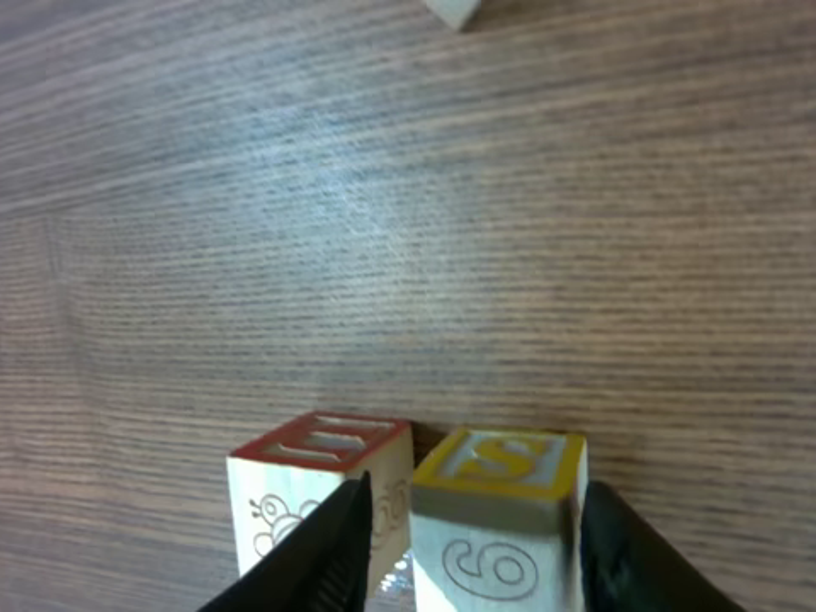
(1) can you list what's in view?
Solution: there's a red-topped block, a yellow-topped block, two dark gripper fingers, a wood-grain surface and a bit of a pale object at the top edge.
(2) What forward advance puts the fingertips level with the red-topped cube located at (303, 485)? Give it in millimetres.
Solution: The red-topped cube located at (303, 485) lies ahead of the gripper tips, along the gripper axis, by 12 mm.
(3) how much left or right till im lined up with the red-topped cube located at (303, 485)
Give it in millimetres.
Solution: The left-right offset of the red-topped cube located at (303, 485) with respect to the end effector is 34 mm left.
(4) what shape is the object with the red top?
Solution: it's a cube.
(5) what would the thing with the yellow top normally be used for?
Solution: it's a toy block, normally used by kids for stacking and learning letters and numbers.
